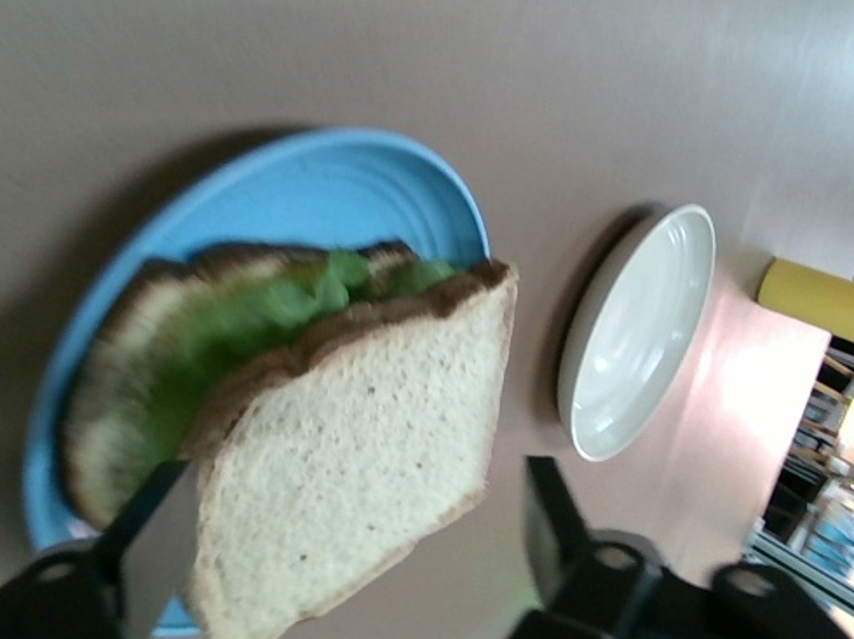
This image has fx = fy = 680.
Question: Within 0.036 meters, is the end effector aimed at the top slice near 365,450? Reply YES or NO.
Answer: YES

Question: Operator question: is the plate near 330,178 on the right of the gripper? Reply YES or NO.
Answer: NO

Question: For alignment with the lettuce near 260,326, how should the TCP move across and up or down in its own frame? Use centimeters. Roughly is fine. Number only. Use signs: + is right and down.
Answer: [-4, -3]

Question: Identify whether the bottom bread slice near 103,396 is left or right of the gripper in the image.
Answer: left

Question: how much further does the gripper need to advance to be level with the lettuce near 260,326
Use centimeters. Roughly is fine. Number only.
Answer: 5

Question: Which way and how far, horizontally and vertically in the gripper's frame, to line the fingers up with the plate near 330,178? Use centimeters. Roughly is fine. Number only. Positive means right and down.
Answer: [-2, -7]

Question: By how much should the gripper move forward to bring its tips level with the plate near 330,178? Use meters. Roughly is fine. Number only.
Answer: 0.09

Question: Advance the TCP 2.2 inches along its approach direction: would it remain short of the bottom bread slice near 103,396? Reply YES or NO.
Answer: NO

